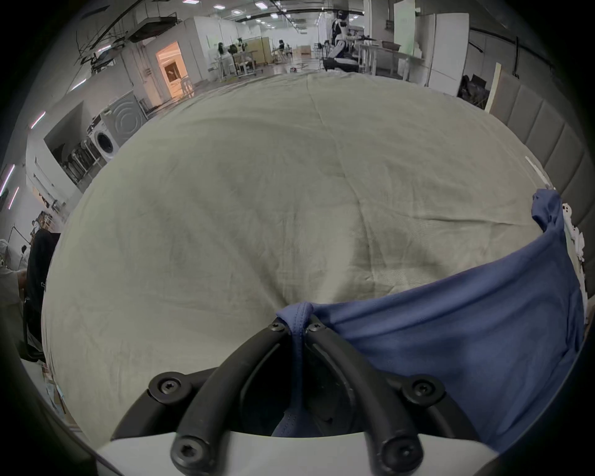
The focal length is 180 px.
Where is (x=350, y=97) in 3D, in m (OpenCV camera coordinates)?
(0.097, -0.260, 0.247)

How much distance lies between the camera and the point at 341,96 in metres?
0.250

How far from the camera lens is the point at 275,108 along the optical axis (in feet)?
0.764

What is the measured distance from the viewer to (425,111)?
0.739 ft

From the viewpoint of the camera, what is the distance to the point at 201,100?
399 mm

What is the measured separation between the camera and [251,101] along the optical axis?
0.274m

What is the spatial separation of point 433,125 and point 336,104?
6.52 inches

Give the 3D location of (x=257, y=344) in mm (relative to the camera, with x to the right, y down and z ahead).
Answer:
(-20, 52, 76)

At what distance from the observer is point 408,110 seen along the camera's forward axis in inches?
8.60

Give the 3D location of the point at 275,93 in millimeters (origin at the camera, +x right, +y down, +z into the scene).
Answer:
(-47, -309, 290)

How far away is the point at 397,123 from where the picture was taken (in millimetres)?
187

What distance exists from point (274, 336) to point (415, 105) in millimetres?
449

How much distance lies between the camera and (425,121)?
0.198m

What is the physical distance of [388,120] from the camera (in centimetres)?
19.1
